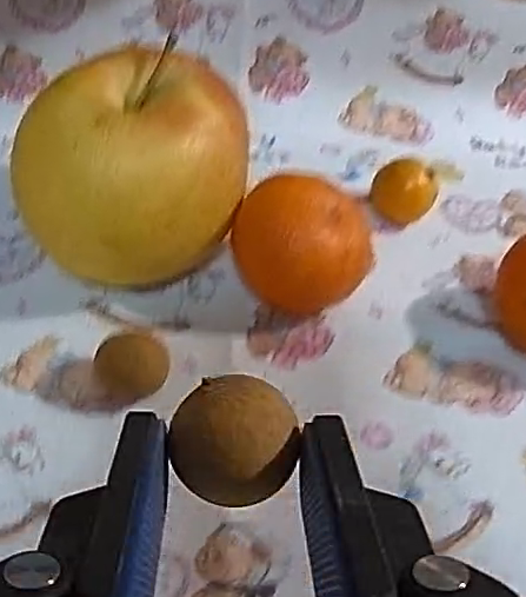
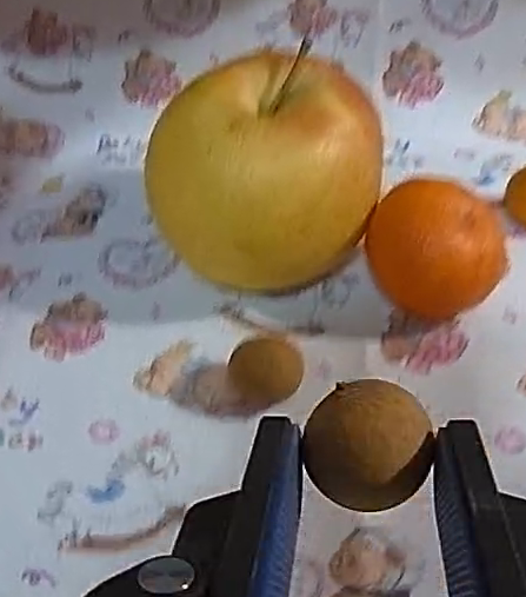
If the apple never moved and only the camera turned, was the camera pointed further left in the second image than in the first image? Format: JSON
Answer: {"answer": "yes"}
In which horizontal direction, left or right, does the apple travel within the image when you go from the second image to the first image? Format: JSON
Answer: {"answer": "left"}
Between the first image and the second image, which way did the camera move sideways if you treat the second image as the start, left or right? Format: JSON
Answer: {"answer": "right"}
